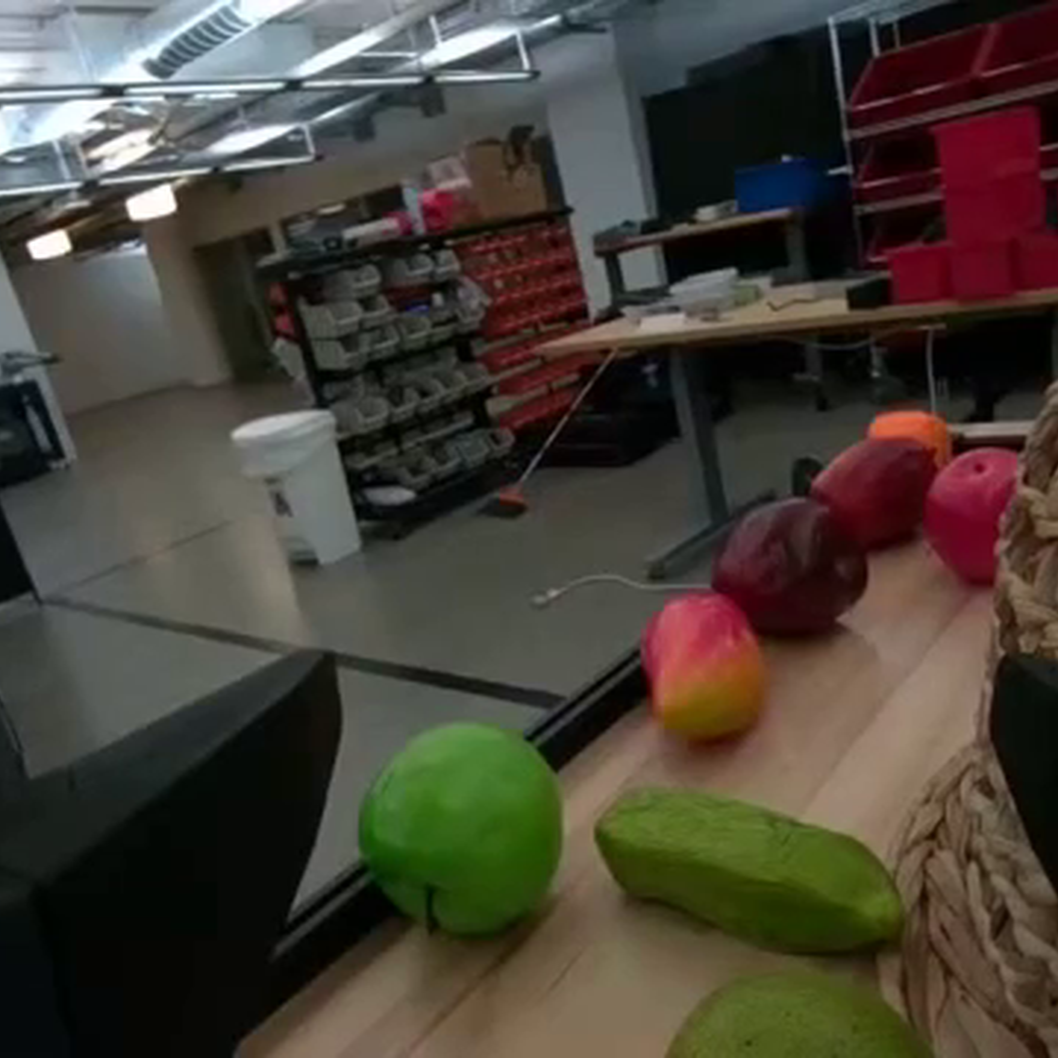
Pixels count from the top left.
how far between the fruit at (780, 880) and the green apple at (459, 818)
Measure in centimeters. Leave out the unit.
12.1
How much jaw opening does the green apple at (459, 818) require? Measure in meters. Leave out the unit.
0.079
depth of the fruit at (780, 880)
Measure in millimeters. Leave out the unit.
327
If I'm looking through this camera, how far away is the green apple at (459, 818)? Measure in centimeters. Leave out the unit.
36.1
